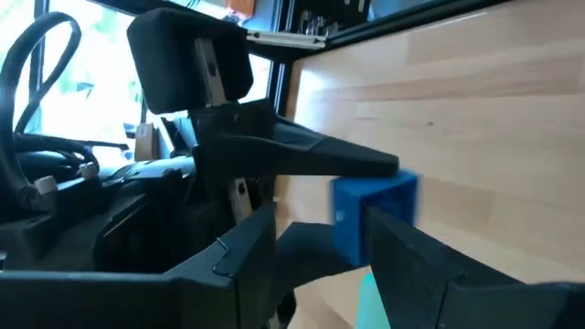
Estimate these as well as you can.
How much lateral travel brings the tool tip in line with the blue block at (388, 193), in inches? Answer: right: 1.1 in
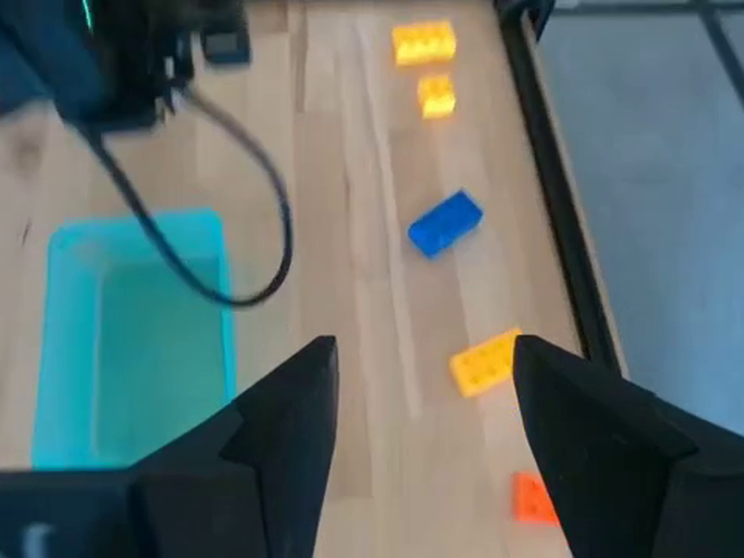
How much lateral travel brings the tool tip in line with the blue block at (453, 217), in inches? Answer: right: 2.1 in
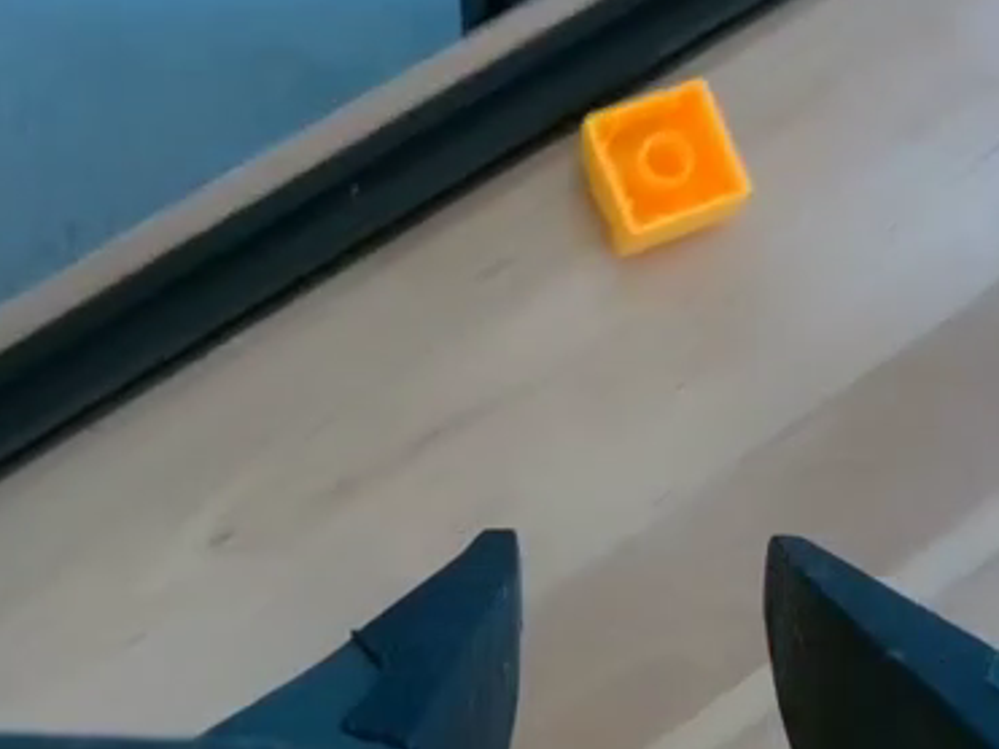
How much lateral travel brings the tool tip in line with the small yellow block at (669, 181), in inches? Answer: right: 0.7 in
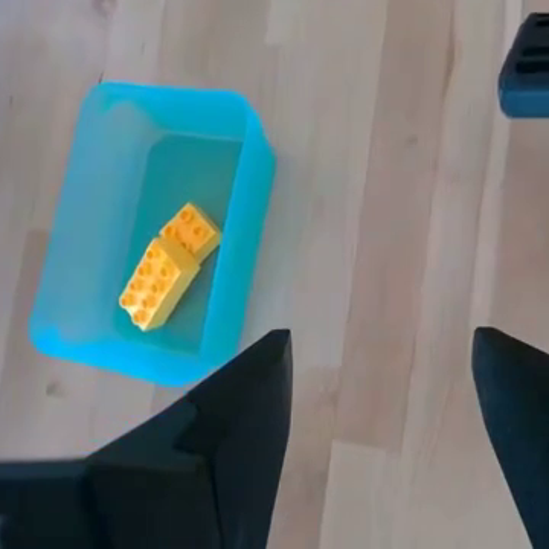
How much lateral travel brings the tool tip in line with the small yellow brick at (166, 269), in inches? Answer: left: 5.0 in
